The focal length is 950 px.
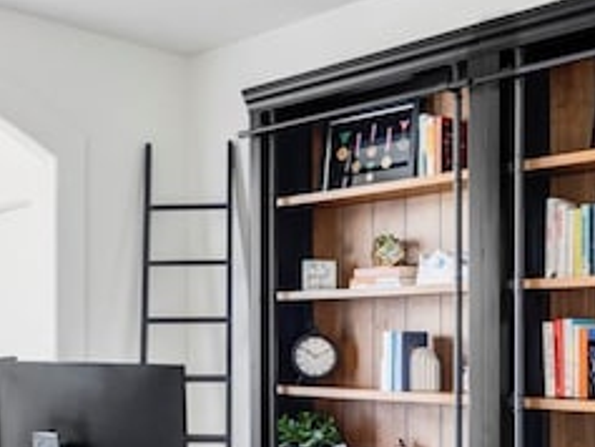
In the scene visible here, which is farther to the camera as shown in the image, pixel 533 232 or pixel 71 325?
pixel 71 325

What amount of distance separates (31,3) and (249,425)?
6.07 feet

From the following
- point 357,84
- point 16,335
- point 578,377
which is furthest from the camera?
point 16,335

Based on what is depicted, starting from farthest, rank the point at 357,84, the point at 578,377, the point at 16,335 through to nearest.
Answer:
the point at 16,335
the point at 357,84
the point at 578,377

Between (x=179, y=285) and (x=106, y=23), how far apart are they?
116 centimetres

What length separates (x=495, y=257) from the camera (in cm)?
302

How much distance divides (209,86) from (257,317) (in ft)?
4.01

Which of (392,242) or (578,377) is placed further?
(392,242)

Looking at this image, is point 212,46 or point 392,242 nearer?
point 392,242

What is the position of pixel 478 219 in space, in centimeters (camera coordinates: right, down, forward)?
(55, 0, 308)

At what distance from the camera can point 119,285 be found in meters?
4.03

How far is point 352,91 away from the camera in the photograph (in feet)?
12.0

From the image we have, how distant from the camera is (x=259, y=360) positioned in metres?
3.70

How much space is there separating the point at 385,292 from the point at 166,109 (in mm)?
1498

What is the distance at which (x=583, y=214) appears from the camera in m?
3.01

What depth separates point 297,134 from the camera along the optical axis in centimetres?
398

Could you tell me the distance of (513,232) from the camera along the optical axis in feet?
10.0

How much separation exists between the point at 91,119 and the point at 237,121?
0.64 meters

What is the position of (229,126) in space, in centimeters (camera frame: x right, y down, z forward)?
(-31, -42, 428)

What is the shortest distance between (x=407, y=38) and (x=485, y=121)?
726 millimetres

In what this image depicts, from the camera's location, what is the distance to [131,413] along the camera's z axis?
184 centimetres

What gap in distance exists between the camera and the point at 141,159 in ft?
13.8

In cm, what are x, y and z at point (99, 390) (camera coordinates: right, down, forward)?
(-40, 34, 189)
